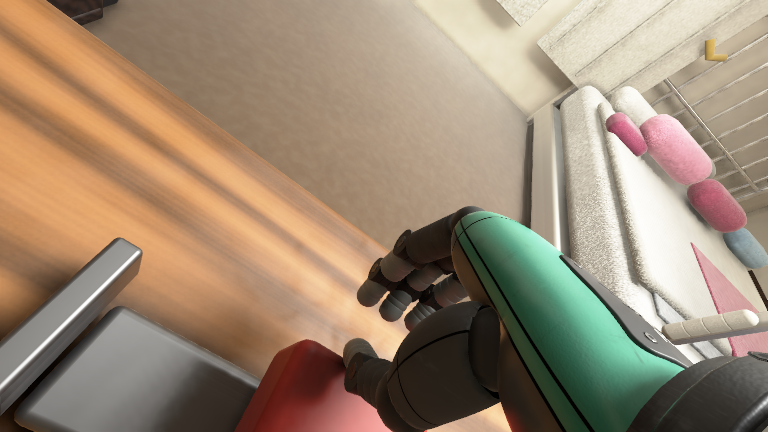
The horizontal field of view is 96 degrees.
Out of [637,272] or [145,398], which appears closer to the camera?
[145,398]

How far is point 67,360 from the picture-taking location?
166 mm

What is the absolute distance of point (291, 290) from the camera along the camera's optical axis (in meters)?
0.272

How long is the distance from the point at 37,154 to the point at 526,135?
3.019 metres

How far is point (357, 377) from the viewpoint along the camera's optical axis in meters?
0.146

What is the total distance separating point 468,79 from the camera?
2665 mm

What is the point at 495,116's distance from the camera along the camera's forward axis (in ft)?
8.682

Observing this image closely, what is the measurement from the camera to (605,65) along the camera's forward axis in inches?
96.38

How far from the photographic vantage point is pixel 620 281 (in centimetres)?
137.7

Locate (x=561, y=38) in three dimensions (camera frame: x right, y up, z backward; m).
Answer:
(1.220, 1.220, -2.398)

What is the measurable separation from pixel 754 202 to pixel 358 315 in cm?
414.6

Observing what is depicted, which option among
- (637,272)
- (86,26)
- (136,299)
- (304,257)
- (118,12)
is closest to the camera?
(136,299)

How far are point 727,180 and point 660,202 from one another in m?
1.720

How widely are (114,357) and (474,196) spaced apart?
75.67 inches

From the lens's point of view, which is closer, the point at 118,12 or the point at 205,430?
the point at 205,430

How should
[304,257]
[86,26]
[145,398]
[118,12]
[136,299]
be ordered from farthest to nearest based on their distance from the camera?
[118,12] → [86,26] → [304,257] → [136,299] → [145,398]

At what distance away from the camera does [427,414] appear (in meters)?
0.104

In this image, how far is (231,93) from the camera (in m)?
1.320

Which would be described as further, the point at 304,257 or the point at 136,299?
the point at 304,257

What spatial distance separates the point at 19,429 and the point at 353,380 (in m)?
0.163

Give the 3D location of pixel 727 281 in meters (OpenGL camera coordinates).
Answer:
(1.895, -0.361, -1.925)

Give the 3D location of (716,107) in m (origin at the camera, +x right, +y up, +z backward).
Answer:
(2.451, 0.800, -2.572)

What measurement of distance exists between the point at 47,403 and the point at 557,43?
2937mm
